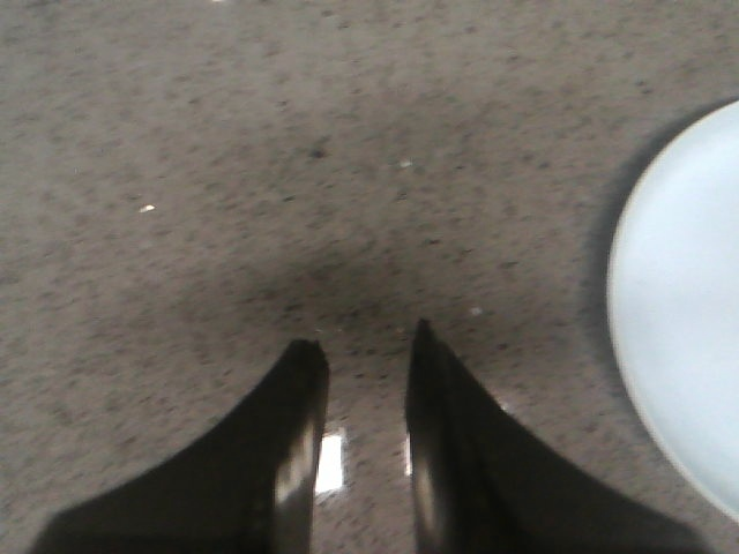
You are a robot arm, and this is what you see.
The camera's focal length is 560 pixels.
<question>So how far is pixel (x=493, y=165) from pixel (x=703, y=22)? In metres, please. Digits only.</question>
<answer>0.111</answer>
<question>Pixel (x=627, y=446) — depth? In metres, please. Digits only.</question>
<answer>0.228</answer>
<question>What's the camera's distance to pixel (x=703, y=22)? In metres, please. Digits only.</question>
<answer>0.247</answer>
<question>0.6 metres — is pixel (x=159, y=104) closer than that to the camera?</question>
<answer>yep</answer>
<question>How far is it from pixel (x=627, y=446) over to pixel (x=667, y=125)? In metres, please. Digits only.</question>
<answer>0.134</answer>
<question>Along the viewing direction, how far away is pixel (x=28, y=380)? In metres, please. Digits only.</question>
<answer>0.233</answer>
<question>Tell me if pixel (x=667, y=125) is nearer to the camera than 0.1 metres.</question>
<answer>nope</answer>
